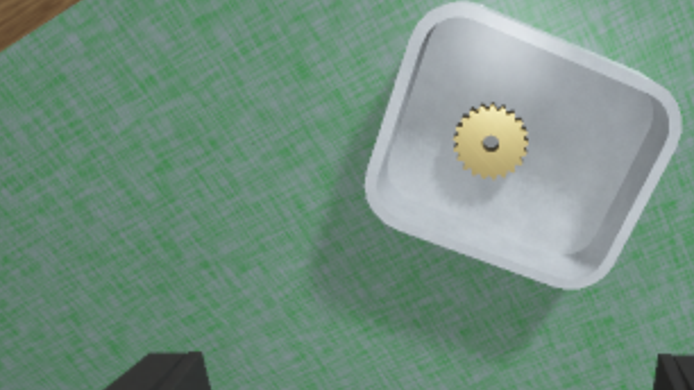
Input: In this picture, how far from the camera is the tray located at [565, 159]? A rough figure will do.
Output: 354 mm
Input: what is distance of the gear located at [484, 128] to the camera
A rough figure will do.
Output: 348 mm
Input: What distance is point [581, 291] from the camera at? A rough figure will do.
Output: 382 mm
